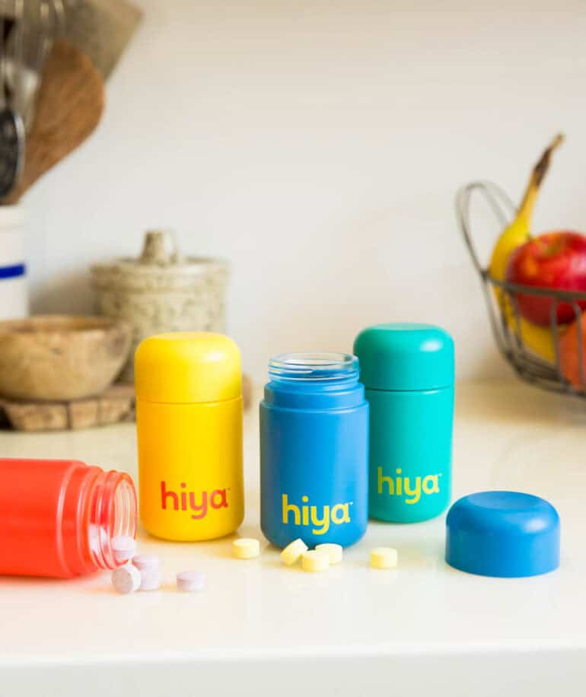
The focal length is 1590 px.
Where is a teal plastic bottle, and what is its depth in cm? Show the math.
Position in the image: (409, 419)
Edge pixels: (404, 323), (412, 521)
Apparent span = sqrt((412 - 404)**2 + (521 - 323)**2) = 198 px
Physical span ~ 11.7 cm
Distance = focal length * physical span / apparent span = 1590 * 11.7 / 198 = 94.0 cm
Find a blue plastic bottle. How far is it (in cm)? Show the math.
Position in the image: (313, 450)
Edge pixels: (312, 546), (313, 354)
Apparent span = sqrt((313 - 312)**2 + (546 - 354)**2) = 192 px
Physical span ~ 10.6 cm
Distance = focal length * physical span / apparent span = 1590 * 10.6 / 192 = 87.8 cm
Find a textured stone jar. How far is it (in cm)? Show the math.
Position in the image: (161, 291)
Edge pixels: (97, 293), (225, 291)
Apparent span = sqrt((225 - 97)**2 + (293 - 291)**2) = 128 px
Physical span ~ 10.3 cm
Distance = focal length * physical span / apparent span = 1590 * 10.3 / 128 = 127.9 cm
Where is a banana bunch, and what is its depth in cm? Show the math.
Position in the image: (504, 253)
Edge pixels: (523, 342), (557, 136)
Apparent span = sqrt((557 - 523)**2 + (342 - 136)**2) = 209 px
Physical span ~ 17.0 cm
Distance = focal length * physical span / apparent span = 1590 * 17.0 / 209 = 129.3 cm
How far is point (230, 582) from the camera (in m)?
0.85
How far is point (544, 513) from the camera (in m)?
0.86
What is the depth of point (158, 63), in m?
1.35
